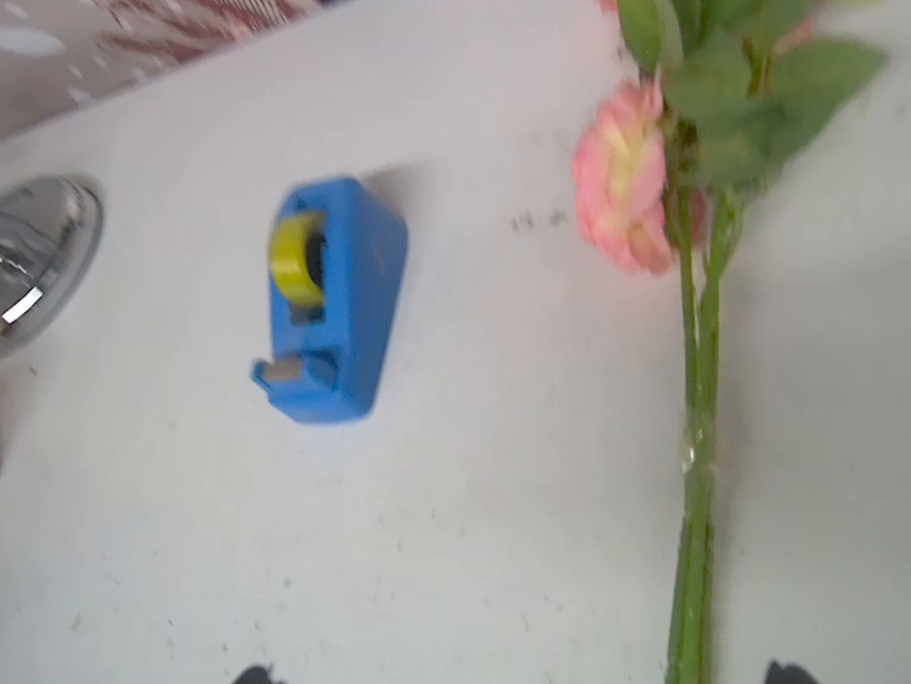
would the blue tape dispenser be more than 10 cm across No.
